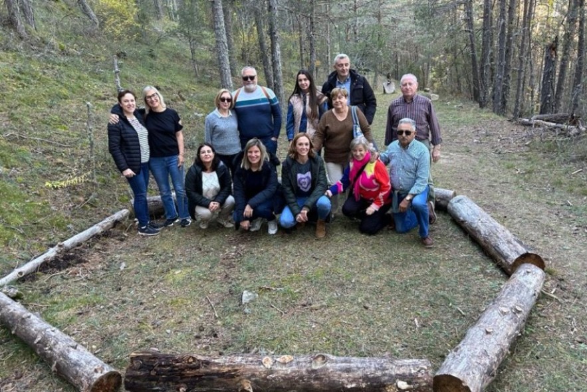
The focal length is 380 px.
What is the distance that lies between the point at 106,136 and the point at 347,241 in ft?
19.0

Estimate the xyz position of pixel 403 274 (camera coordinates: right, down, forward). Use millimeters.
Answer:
(1250, 892, 4332)

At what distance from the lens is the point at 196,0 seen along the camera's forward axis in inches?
623

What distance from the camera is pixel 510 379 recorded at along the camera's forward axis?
2865mm

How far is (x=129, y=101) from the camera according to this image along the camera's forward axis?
498 centimetres

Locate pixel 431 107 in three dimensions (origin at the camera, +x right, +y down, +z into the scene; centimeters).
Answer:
(187, -120, 518)

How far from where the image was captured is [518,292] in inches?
140

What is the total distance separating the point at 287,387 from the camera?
2742mm

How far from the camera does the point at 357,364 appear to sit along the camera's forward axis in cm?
276

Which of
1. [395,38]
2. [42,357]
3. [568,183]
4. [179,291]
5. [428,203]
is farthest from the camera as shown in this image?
[395,38]

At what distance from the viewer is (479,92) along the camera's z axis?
1895 centimetres

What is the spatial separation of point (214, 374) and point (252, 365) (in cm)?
28

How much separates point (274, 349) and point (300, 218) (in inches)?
84.0

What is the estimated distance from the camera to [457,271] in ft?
14.3

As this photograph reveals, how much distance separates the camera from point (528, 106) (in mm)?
22531

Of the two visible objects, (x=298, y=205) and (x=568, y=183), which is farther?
(x=568, y=183)

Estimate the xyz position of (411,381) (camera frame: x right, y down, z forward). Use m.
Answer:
(0.81, 1.27, 2.62)

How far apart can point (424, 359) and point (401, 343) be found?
12.0 inches

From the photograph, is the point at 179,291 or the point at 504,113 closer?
the point at 179,291

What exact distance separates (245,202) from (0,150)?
4.22 metres

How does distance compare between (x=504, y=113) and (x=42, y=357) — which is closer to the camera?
(x=42, y=357)

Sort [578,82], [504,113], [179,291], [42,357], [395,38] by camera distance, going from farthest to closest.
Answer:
[395,38] > [504,113] > [578,82] > [179,291] > [42,357]

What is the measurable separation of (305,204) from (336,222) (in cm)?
81
